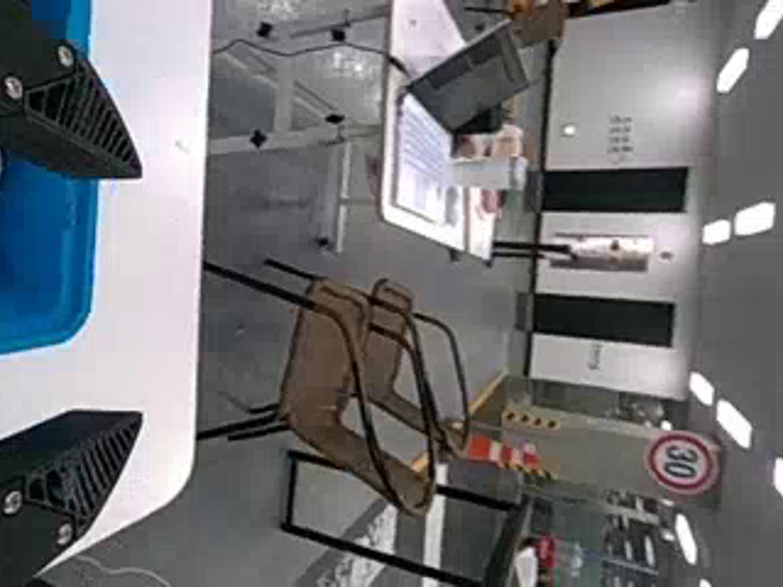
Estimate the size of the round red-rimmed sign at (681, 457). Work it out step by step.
Actual size ≈ 46.2 cm
Edges: (681, 434), (681, 492)
Apparent size = 492 - 434 = 58 px
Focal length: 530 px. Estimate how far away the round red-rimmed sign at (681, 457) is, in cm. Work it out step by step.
Distance = focal length * actual size / apparent size = 530 * 46.2 / 58 = 422.2 cm
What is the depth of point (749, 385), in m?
5.606
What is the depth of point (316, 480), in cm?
255.7
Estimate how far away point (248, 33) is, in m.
1.821
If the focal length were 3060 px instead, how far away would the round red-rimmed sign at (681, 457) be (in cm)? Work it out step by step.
Distance = focal length * actual size / apparent size = 3060 * 46.2 / 58 = 2437.4 cm
